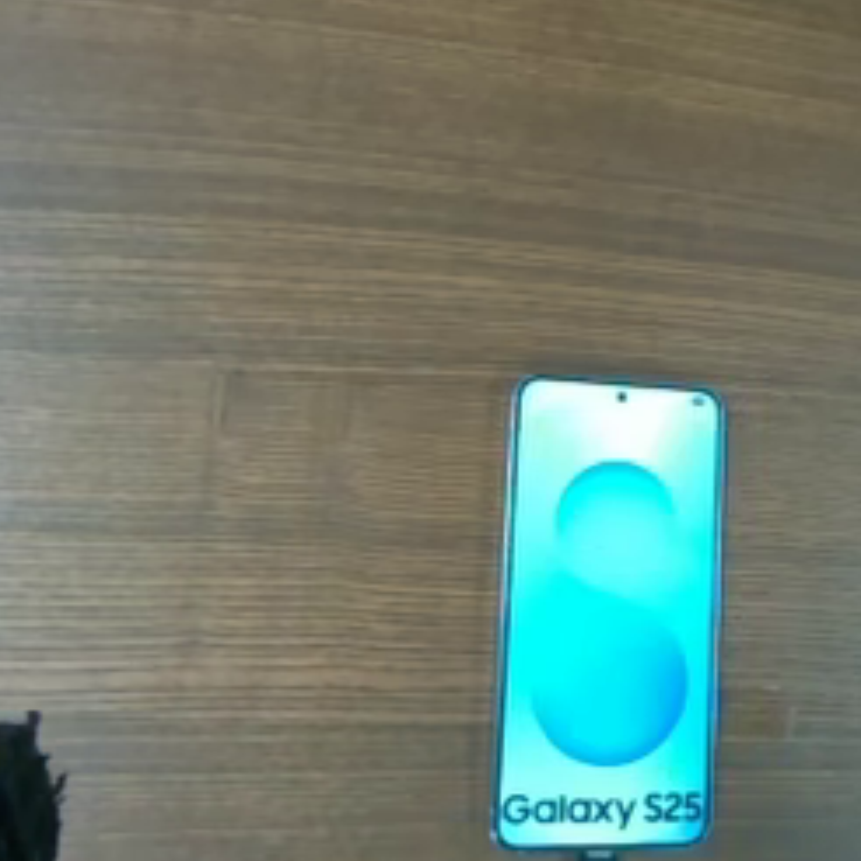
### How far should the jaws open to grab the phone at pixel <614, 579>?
7.0 cm

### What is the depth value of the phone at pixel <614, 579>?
36.2 cm

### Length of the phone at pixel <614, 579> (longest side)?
14.5 cm

